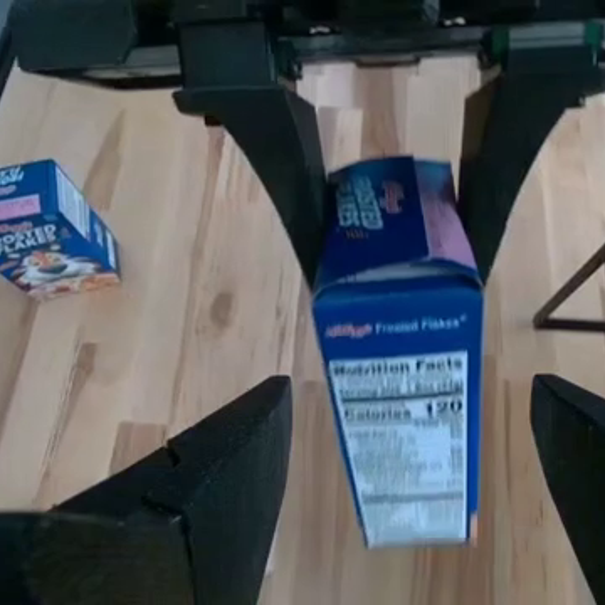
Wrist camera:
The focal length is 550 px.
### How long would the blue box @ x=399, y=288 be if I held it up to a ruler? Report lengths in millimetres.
133 mm

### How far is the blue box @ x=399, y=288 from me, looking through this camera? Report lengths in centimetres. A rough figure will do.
13 cm

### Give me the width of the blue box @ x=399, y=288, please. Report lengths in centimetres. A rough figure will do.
4 cm

